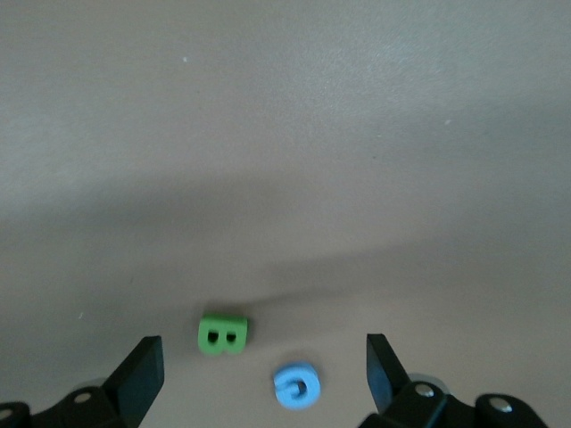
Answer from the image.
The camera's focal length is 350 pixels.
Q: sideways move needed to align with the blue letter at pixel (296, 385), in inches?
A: Right: 0.7 in
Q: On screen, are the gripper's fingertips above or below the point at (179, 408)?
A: Above
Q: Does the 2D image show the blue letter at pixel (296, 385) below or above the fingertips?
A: Below
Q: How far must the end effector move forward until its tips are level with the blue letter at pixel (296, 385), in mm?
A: Roughly 65 mm
